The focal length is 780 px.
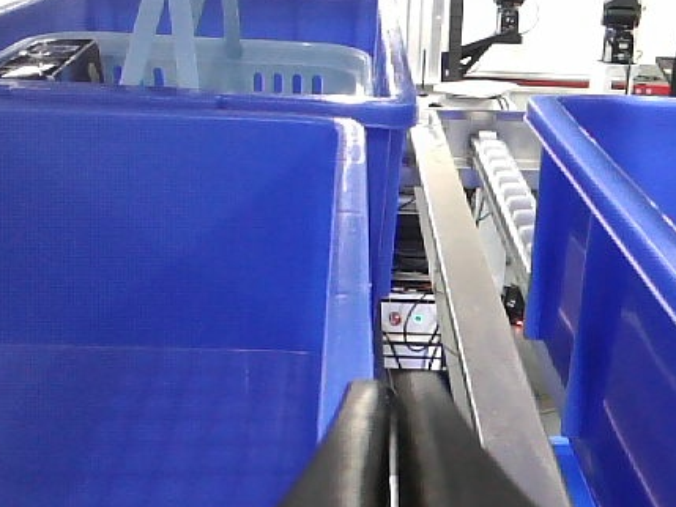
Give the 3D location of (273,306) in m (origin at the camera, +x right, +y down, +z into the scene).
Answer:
(-0.040, 0.033, 0.482)

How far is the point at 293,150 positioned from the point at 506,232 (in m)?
0.379

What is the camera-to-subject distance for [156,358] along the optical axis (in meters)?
0.489

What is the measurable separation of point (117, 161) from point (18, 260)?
3.52 inches

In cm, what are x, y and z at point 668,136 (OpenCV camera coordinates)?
(21.0, -7.5, 48.1)

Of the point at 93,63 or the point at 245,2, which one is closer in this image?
the point at 93,63

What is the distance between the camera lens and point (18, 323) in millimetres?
492

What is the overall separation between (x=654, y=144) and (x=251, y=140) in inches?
10.03

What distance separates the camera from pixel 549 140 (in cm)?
43.4

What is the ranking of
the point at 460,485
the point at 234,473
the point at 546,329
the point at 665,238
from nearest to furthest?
the point at 460,485, the point at 665,238, the point at 234,473, the point at 546,329

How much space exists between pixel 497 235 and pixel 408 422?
728 mm

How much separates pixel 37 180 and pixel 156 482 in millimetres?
186

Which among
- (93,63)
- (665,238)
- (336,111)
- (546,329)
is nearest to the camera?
(665,238)

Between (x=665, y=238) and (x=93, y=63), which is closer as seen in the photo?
(x=665, y=238)

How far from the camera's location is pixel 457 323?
0.520 m

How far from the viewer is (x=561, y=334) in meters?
0.468

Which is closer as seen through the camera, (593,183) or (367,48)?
(593,183)

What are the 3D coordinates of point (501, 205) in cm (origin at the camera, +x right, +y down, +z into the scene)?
(17.2, -5.0, 80.5)

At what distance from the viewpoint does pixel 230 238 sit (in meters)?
0.465

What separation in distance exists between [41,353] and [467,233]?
1.109 feet

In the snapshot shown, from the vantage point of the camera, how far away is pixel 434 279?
0.603 meters

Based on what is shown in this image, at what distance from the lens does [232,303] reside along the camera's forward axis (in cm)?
48.3

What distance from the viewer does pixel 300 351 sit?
1.617 feet
